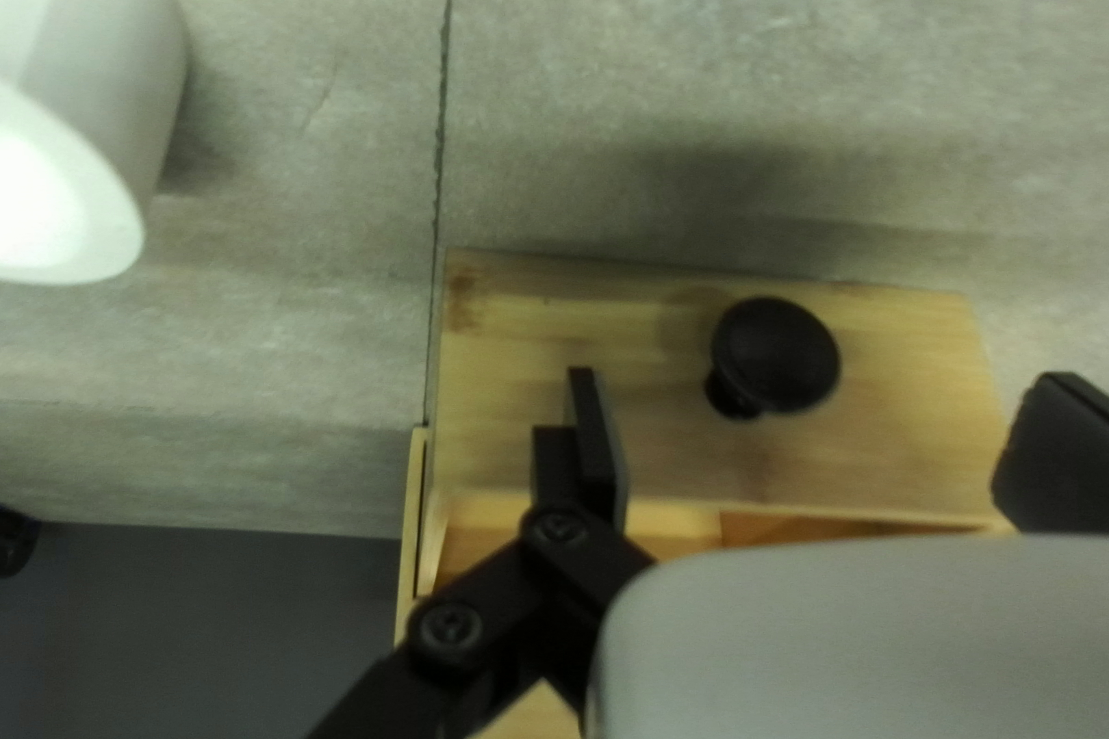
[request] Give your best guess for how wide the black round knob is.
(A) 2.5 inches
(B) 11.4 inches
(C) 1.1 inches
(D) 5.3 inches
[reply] (C)
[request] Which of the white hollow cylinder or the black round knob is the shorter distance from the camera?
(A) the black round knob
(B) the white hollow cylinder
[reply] (B)
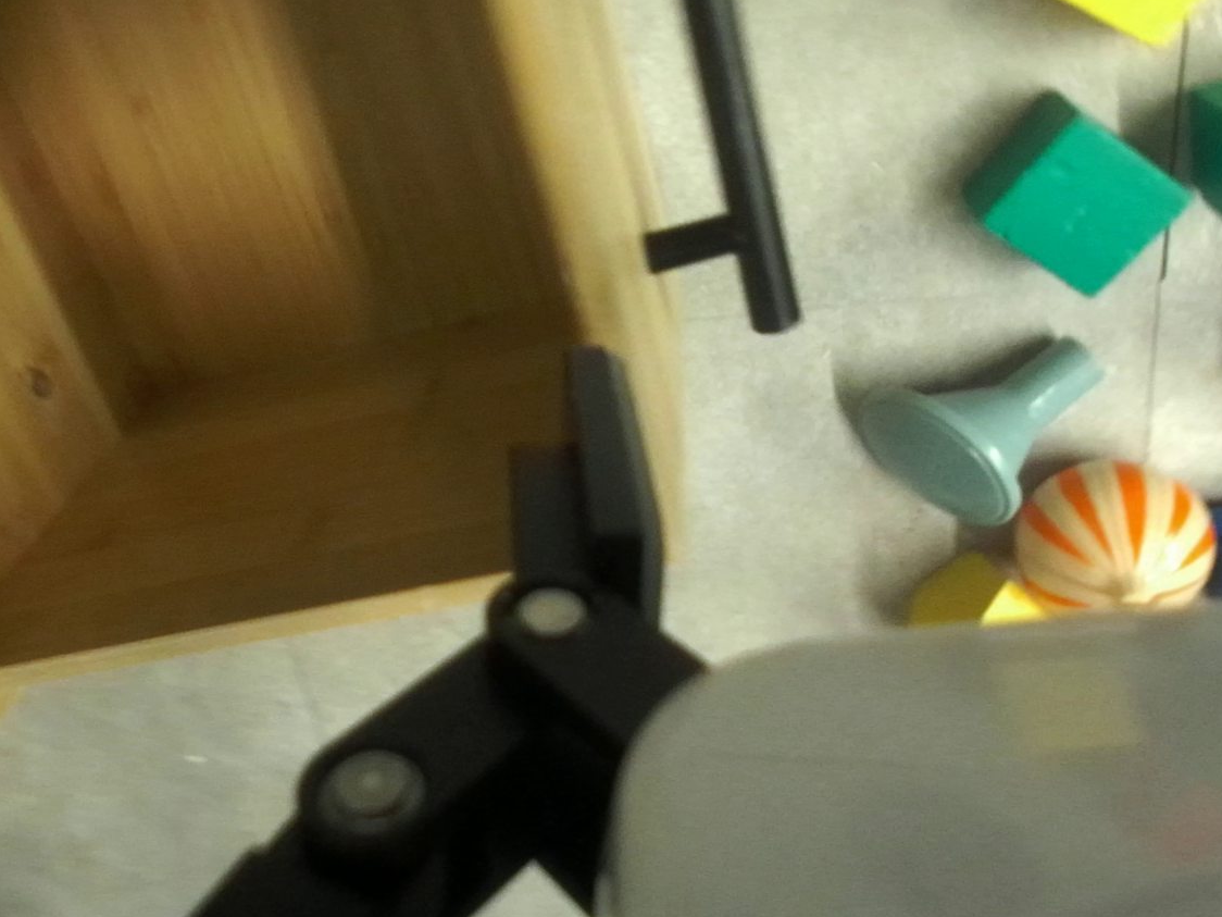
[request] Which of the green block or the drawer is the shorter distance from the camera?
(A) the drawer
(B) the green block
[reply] (A)
